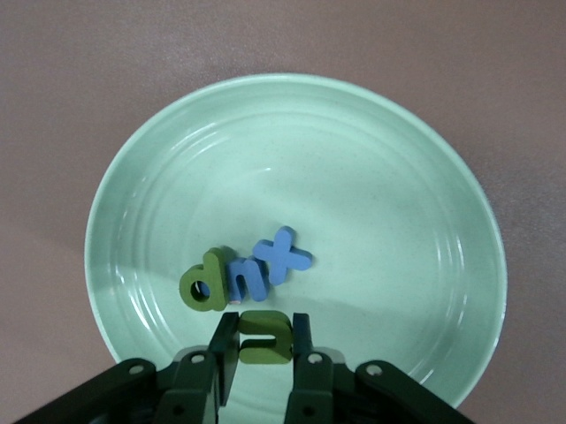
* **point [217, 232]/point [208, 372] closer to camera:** Point [208, 372]
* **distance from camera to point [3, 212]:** 20.4 cm
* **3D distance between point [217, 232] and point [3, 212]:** 13.5 cm
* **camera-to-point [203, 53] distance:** 16.6 cm
